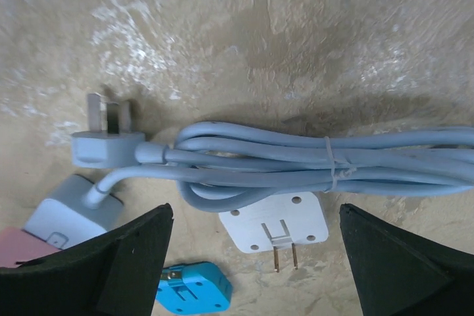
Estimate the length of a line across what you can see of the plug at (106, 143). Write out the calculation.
Real size ≈ 3.5 cm
Edge pixels: (101, 167), (117, 103)
Size in the image = √((117 − 101)² + (167 − 103)²) = 66 px
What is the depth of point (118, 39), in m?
0.14
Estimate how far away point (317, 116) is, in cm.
15.6
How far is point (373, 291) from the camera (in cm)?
10.5
